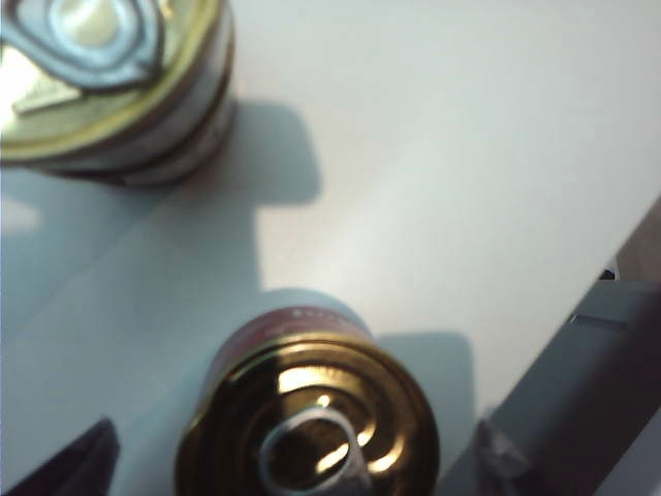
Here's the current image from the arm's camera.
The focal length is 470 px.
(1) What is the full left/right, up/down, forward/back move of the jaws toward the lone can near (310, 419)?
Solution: Right 0.3 cm; up 0.2 cm; forward 0.3 cm
